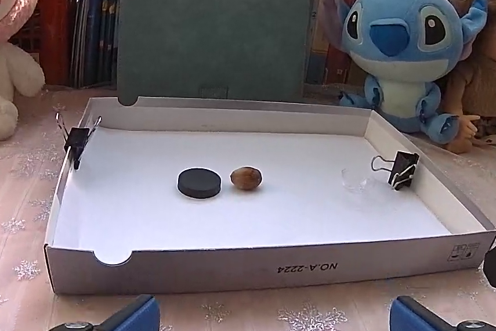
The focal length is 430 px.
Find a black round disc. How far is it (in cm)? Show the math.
Pixel: (198, 183)
Edges: (177, 183), (220, 183)
Span in the image = 220 - 177 = 43 px
Physical span: about 3.3 cm
Distance from the camera = focal length * physical span / span in the image = 430 * 3.3 / 43 = 33.0 cm
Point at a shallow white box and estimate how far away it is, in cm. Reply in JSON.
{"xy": [323, 219], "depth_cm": 32.8}
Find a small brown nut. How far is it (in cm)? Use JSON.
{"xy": [246, 177], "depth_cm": 33.6}
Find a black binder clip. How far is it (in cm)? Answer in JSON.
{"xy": [401, 169], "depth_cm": 38.2}
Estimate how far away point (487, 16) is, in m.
0.475
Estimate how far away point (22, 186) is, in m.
0.296
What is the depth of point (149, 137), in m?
0.393
